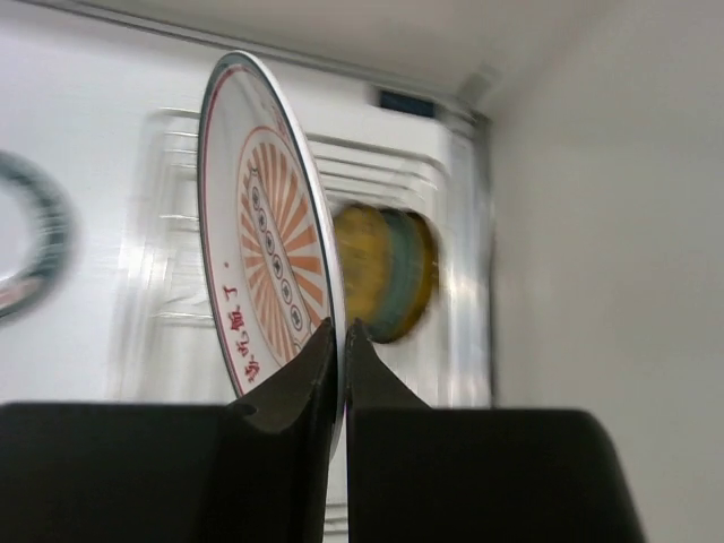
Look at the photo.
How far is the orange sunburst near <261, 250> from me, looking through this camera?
22.3 cm
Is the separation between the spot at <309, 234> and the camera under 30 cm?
Yes
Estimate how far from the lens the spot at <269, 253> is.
21.4 cm
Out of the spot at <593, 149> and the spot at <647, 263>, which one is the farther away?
The spot at <593, 149>
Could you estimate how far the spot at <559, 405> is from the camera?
53.3 cm
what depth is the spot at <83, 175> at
49.3 cm
